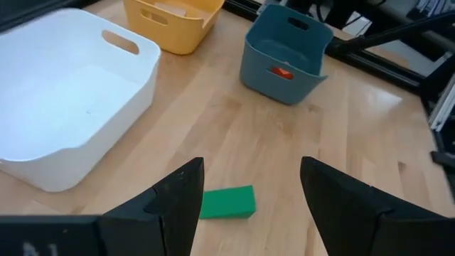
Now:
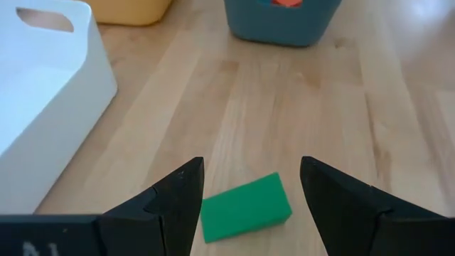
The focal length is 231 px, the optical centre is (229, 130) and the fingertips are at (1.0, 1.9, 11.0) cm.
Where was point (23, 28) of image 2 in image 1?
[102, 42]
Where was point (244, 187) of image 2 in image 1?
[229, 190]
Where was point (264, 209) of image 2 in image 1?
[239, 205]
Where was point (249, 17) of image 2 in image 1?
[256, 75]
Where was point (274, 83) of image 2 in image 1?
[262, 126]
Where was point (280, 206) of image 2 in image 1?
[249, 205]
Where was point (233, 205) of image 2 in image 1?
[221, 199]
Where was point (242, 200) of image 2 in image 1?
[227, 197]
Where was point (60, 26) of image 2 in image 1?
[129, 49]
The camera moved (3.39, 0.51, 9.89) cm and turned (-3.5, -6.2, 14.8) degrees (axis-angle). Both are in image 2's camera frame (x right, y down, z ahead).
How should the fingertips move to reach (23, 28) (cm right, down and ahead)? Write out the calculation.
Same point in image 1: (102, 42)
Lens distortion: small
Without the rotation = (102, 42) rotated by (3.5, 6.2, -14.8) degrees = (112, 62)
Disparity in x = 112 - 23 = 89 px
Pixels from centre = 112 - 229 = -117 px
Depth = (focal length × move right - pixels from centre × move ahead) / disparity = (231 × 3.39 - (-117) × 9.89) / 89 = (783.09 - (-1157.13)) / 89 = 1940.22 / 89 = 21.8 cm
Right of the camera ≈ -19.6 cm
Down from the camera ≈ -9.8 cm
From the fingertips = (right, down, depth) - fingertips = (-19.6, -9.8, 21.8) - (1.0, 1.9, 11.0) = (-20.6, -11.7, 10.8) cm
If I closed now, would that point be between the fingertips? no
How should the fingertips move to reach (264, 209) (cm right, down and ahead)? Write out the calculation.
Same point in image 1: (239, 205)
Lens distortion: small
Without the rotation = (239, 205) rotated by (3.5, 6.2, -14.8) degrees = (281, 183)
Disparity in y = 183 - 209 = -26 px
Pixels from centre = 183 - 130 = 53 px
Depth = (focal length × move down - pixels from centre × move ahead) / disparity = (231 × 0.51 - 53 × 9.89) / (-26) = (117.81 - 524.17) / (-26) = -406.36 / (-26) = 15.6 cm
Right of the camera = (x - centre x) × depth / focal length = (264 - 229) × 15.6 / 231 = 2.4 cm
Down from the camera = (y - centre y) × depth / focal length = (209 - 130) × 15.6 / 231 = 5.3 cm
From the fingertips = (right, down, depth) - fingertips = (2.4, 5.3, 15.6) - (1.0, 1.9, 11.0) = (1.4, 3.4, 4.6) cm
If I closed now, would that point be between the fingertips? no
